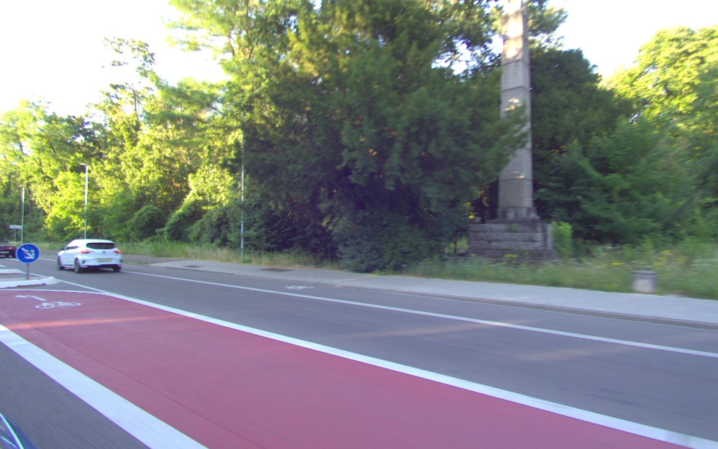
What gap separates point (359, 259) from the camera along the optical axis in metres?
16.0

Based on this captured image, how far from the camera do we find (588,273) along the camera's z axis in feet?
40.7

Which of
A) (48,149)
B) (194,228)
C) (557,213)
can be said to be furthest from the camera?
(48,149)

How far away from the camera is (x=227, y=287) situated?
12415 millimetres

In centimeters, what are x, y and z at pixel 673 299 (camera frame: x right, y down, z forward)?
(713, 167, 971)

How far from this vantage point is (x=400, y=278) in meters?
14.3

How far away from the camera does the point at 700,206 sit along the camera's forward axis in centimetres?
1719

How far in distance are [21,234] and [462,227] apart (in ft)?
227

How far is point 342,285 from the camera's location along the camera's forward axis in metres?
13.0

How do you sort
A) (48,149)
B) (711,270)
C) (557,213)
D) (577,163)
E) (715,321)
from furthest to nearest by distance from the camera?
1. (48,149)
2. (557,213)
3. (577,163)
4. (711,270)
5. (715,321)

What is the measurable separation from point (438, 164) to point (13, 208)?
277 feet

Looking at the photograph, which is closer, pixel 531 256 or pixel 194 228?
pixel 531 256

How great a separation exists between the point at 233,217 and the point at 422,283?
14.1 m

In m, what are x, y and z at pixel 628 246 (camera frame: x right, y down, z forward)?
(10.76, 0.85, 17.05)

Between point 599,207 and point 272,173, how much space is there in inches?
524

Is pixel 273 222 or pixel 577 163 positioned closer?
pixel 577 163

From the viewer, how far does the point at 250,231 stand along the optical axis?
2264 centimetres

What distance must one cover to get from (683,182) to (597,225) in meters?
3.87

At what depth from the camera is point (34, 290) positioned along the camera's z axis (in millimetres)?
11576

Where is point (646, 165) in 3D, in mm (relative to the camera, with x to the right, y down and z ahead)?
(11781, -2332, 17553)

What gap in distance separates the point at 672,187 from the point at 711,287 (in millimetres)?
8834

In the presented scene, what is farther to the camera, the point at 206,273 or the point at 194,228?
the point at 194,228

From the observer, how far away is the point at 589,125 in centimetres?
1874
